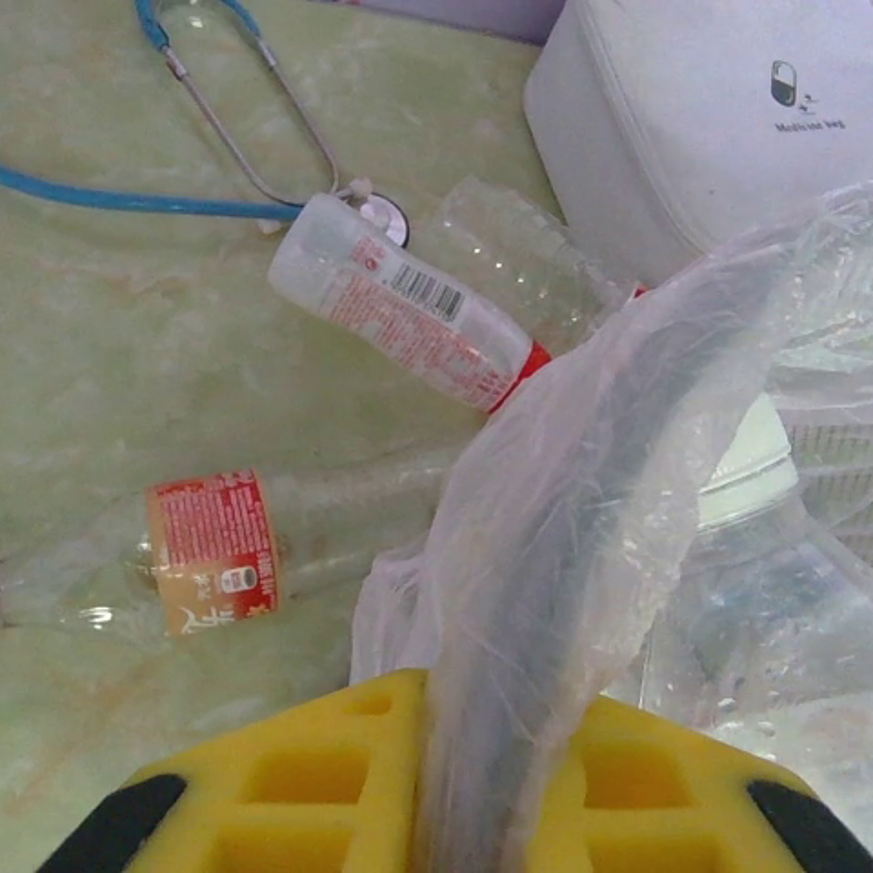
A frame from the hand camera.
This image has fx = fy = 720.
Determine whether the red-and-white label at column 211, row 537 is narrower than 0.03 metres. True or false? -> False.
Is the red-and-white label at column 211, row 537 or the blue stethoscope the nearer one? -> The red-and-white label sits closer.
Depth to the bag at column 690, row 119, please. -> Around 0.398 metres.
